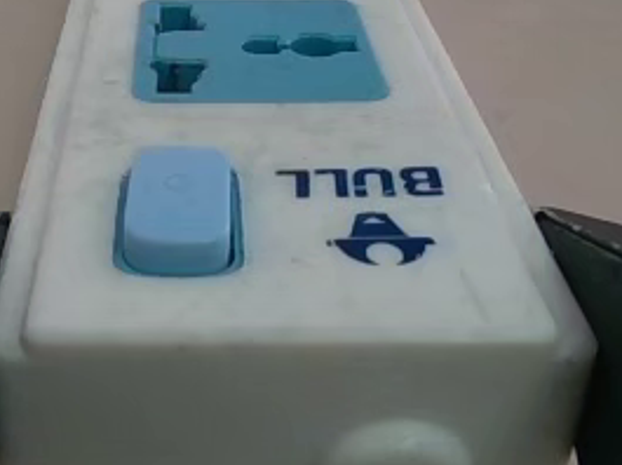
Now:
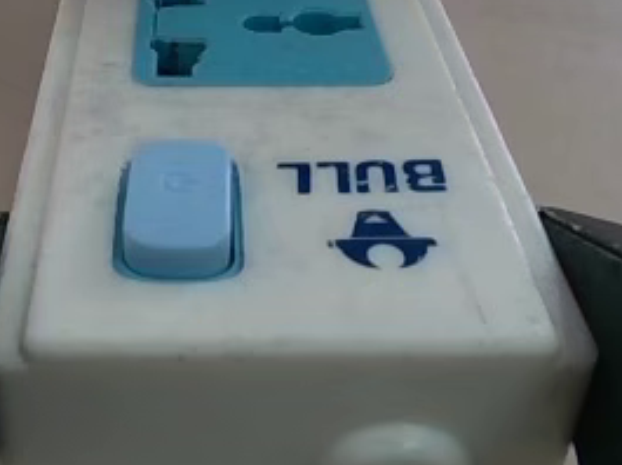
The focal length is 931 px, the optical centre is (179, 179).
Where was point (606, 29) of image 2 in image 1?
out of view
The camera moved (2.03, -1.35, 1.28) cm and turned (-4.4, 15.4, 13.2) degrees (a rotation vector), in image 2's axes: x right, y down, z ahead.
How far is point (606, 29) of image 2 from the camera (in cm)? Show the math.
Same point in image 1: out of view, so can't triangulate
Estimated depth ≈ 19.6 cm
